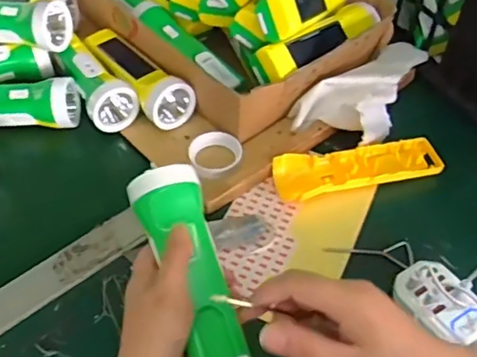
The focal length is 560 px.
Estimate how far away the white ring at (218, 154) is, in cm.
56.2
